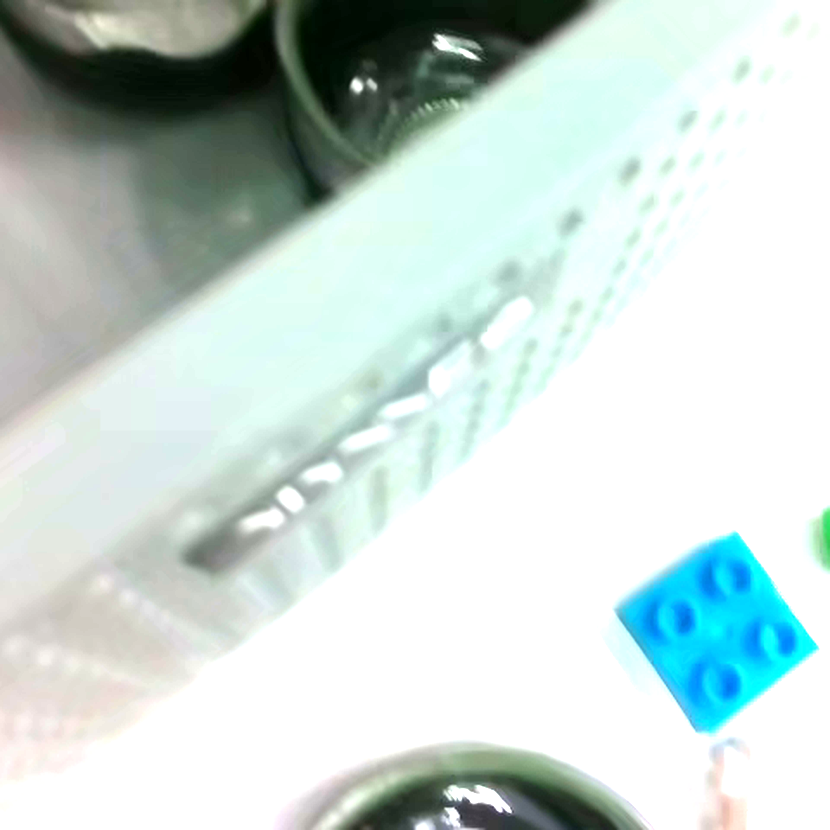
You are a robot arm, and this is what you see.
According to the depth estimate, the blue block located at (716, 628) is 9 inches from the camera.
